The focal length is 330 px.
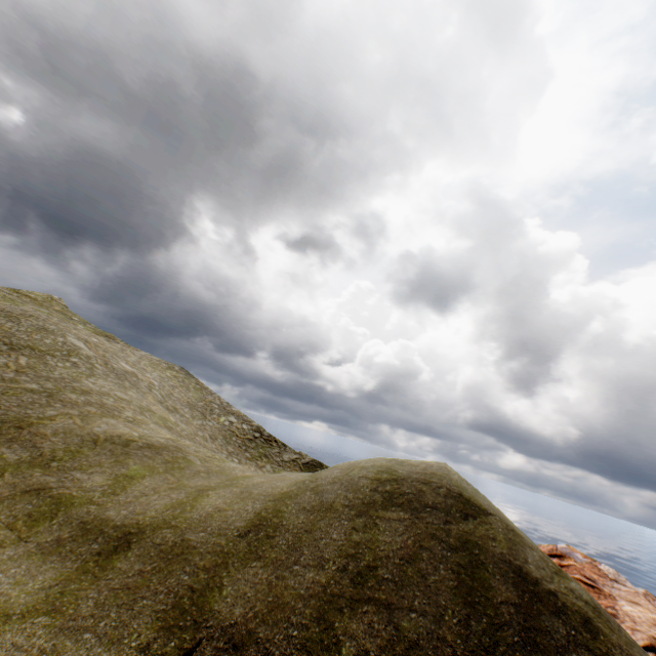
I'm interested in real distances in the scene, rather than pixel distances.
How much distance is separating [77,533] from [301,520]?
6435 millimetres

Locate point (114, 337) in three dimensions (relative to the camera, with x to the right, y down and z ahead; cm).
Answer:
(-3246, 148, 4981)

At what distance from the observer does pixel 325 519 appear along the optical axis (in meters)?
10.3

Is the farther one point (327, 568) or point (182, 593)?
point (327, 568)

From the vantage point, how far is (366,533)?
9.76m

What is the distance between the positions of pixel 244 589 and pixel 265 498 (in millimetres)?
3625

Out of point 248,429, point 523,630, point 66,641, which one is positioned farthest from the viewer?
point 248,429

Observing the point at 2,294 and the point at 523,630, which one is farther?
the point at 2,294

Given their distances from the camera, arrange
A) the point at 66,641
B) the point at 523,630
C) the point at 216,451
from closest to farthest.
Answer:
the point at 66,641
the point at 523,630
the point at 216,451

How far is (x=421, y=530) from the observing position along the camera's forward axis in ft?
32.5

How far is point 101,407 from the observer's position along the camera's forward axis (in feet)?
61.7

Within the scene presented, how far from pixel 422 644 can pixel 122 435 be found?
14.8 m

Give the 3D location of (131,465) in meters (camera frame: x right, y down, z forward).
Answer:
(-8.03, 5.64, 13.41)

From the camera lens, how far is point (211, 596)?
7.73 m

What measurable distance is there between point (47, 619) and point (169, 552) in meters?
2.59

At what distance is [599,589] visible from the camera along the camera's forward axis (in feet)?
57.0

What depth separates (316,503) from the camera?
11.1m

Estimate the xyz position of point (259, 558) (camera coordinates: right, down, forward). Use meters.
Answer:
(-1.84, 6.22, 8.87)

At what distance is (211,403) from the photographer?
39.3 meters

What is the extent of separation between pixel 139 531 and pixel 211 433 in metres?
24.2

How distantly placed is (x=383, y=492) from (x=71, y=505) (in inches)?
401

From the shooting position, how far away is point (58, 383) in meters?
18.9

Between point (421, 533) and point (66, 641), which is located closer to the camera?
point (66, 641)
